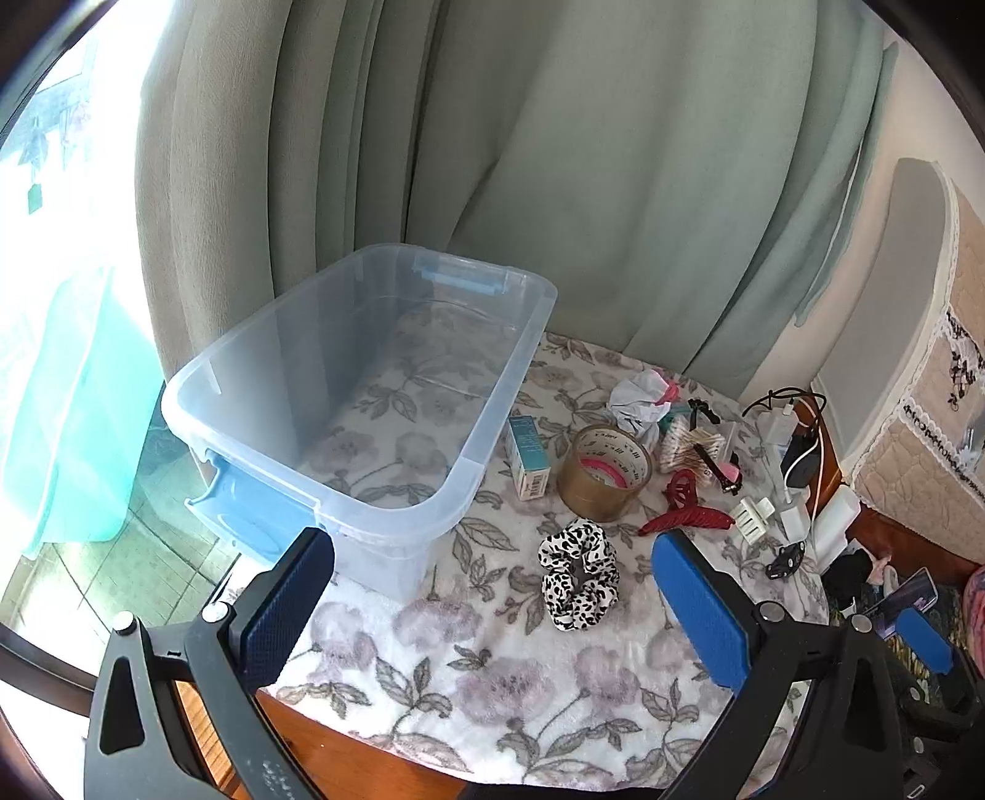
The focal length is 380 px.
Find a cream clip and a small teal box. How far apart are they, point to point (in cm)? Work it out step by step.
Cream clip: pixel (755, 514), depth ≈ 34.5 cm
Small teal box: pixel (528, 456), depth ≈ 34.3 cm
Offset across the image ≈ 27.8 cm
Depth offset = 34.5 − 34.3 = 0.2 cm
Straight-line distance = √(offset across the image² + depth offset²) = √(27.8² + 0.2²) = 27.8 cm
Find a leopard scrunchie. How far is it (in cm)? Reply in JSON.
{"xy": [579, 576], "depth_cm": 29.0}
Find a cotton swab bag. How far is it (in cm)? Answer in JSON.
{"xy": [690, 440], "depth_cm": 38.1}
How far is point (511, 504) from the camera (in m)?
0.356
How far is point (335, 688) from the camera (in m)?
0.210
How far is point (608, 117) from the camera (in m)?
0.311
